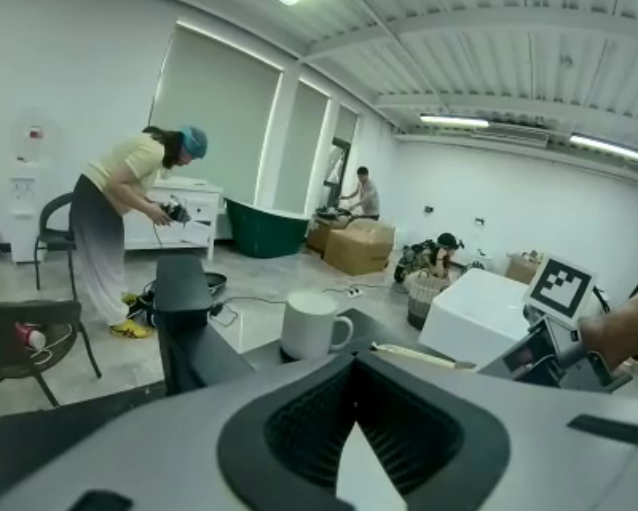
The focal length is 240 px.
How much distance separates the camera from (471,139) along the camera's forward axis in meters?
3.647

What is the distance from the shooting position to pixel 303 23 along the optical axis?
2.147 meters

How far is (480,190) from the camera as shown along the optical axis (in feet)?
12.675

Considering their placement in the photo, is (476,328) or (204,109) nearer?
(476,328)

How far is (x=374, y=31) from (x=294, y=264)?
9.460 ft

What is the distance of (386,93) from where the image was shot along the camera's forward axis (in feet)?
11.930

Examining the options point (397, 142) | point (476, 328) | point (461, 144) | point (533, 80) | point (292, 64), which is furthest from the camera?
point (397, 142)

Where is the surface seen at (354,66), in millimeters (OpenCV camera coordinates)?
(474, -2813, 2949)

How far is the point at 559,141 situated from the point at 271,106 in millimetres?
4912

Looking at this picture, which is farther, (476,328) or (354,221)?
(354,221)

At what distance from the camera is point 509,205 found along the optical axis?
3532mm

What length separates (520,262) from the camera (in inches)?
118.39

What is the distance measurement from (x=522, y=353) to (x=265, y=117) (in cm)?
362.2

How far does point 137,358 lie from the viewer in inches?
44.72

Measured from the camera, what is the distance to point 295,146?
3.547 m

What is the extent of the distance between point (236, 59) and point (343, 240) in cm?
269.9

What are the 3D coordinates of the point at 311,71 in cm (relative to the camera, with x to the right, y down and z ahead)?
(-17.3, -281.3, 311.3)

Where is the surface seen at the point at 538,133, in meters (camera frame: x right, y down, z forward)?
(3.539, -1.964, 2.689)

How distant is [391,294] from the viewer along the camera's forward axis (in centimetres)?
264.9

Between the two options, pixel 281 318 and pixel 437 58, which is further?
pixel 437 58

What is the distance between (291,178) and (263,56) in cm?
180.6

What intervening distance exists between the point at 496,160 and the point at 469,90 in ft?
5.323

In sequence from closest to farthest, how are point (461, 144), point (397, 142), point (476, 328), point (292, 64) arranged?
point (476, 328)
point (292, 64)
point (461, 144)
point (397, 142)
